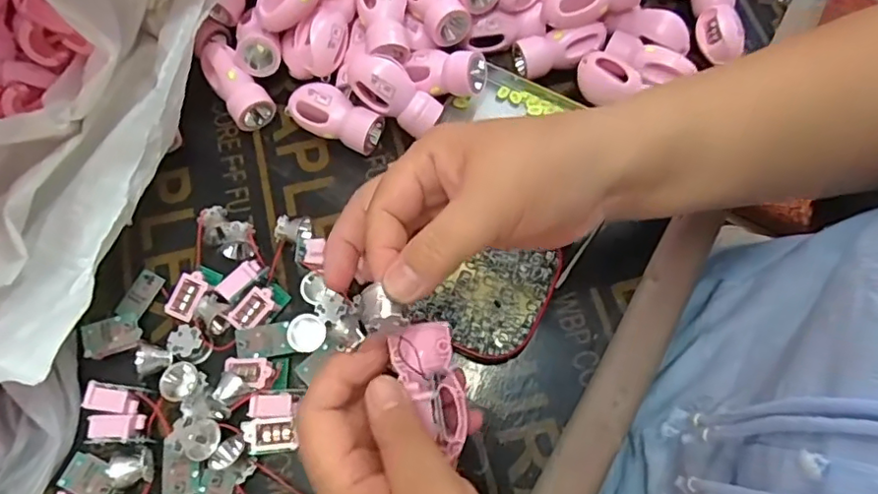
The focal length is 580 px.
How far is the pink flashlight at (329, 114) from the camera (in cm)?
40.5
